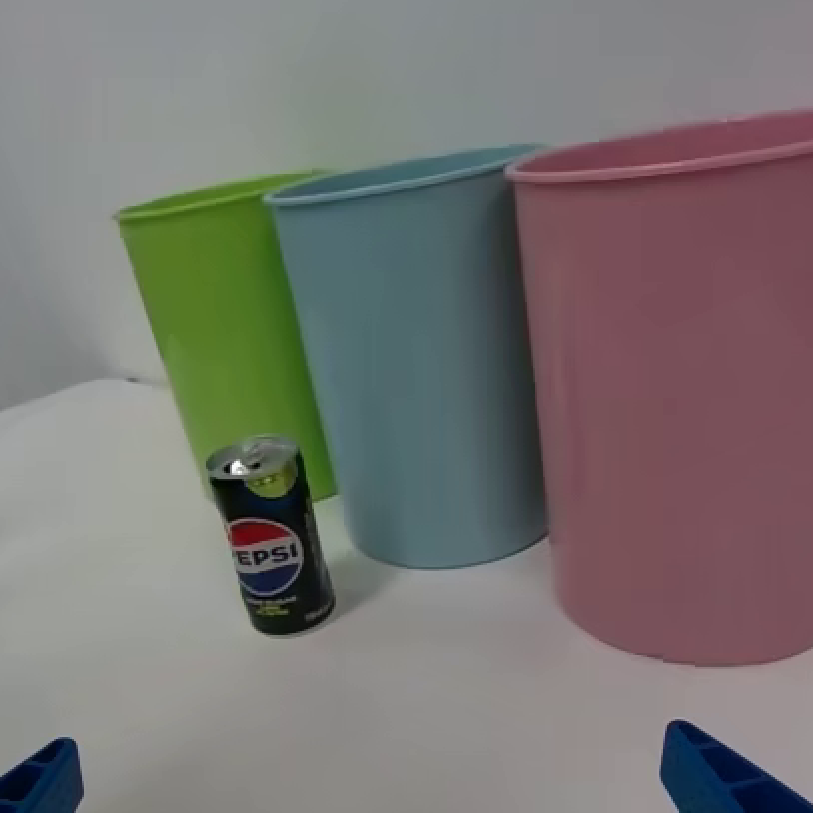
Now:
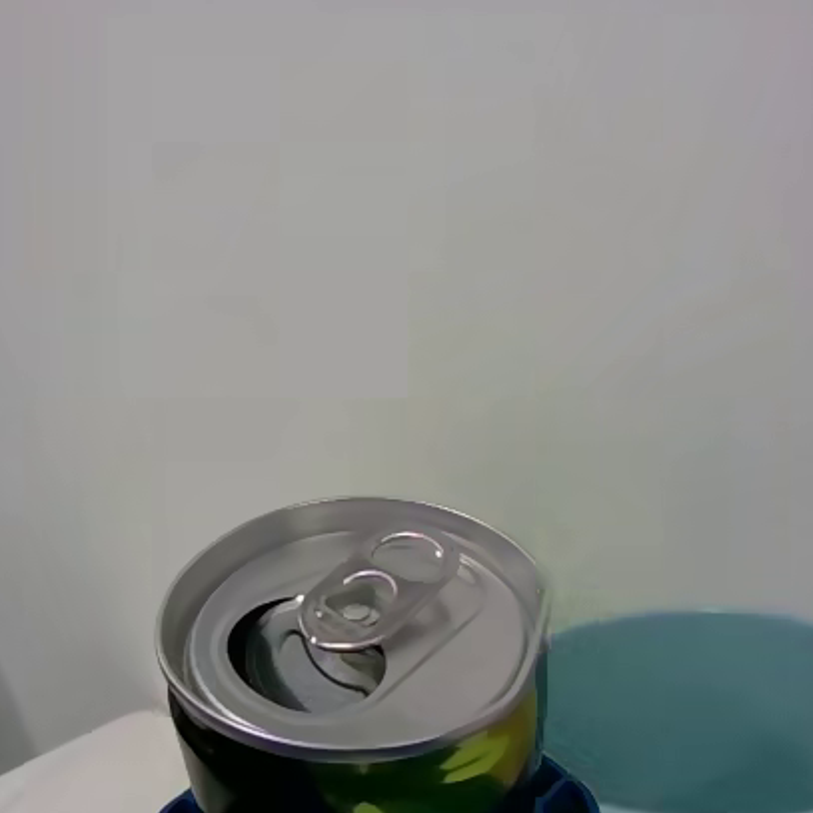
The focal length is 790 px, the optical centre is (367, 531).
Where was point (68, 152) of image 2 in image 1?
out of view
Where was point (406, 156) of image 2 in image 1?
out of view
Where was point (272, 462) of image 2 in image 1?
[169, 102]
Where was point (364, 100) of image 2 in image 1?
out of view
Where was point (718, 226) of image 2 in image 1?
out of view
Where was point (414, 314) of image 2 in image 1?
out of view
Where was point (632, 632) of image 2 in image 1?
[399, 166]
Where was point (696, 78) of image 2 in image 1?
out of view
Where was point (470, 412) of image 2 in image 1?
[302, 20]
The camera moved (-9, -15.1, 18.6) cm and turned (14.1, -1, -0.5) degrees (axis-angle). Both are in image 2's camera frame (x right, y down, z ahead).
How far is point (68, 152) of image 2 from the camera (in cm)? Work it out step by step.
Match in image 1: out of view, so can't triangulate
Depth ≈ 63.6 cm
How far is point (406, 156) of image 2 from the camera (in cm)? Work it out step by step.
Match in image 1: out of view, so can't triangulate
Depth ≈ 41.8 cm
